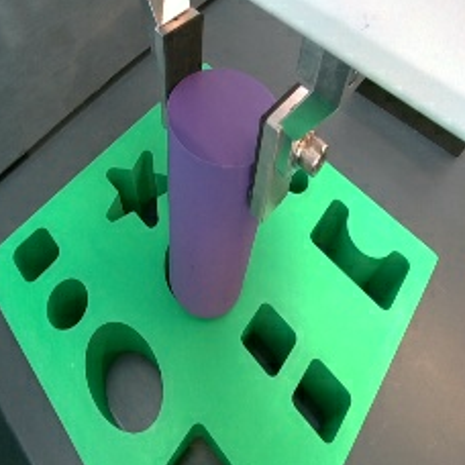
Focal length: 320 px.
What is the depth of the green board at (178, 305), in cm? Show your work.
Actual span ≈ 24.9 cm
Edges: (17, 231), (374, 396)
Apparent span = sqrt((374 - 17)^2 + (396 - 231)^2) = 393 px
Distance from the camera = focal length * actual span / apparent span = 320 * 24.9 / 393 = 20.3 cm
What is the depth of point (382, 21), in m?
0.062
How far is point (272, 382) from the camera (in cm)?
18.8
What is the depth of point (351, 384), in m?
0.188
